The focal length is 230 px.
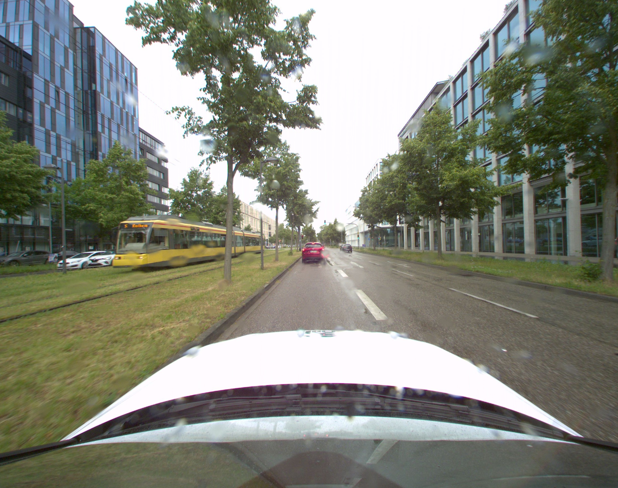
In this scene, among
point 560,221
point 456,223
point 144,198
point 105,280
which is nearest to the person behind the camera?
point 105,280

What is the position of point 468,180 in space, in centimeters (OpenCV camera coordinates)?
(937, -370, 1393)

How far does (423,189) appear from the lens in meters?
17.6

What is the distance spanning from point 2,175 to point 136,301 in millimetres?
21808

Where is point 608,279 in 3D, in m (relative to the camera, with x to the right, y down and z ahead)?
(9.48, 1.18, 7.41)

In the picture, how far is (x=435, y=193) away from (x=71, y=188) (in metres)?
36.8

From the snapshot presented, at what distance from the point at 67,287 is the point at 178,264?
6.70m

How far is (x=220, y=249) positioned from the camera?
70.4ft

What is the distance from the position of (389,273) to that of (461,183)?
861 centimetres

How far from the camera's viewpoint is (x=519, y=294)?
652cm

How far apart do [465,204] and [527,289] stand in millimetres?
10046

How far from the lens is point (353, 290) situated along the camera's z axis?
24.4 feet

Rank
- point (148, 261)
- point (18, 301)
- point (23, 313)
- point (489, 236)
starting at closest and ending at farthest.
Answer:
point (23, 313), point (18, 301), point (148, 261), point (489, 236)

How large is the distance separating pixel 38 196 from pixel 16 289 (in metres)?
18.9

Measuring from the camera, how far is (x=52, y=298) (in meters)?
6.42

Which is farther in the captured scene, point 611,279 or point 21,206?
point 21,206

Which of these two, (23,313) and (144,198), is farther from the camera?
(144,198)

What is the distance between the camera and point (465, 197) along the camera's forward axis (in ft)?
49.7

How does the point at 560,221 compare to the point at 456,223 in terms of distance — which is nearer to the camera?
the point at 560,221

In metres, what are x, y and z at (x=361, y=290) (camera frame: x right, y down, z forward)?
(1.54, 1.51, 7.35)

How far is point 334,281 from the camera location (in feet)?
30.2

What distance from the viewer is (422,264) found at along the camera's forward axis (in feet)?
52.9

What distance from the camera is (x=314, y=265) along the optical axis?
52.4ft
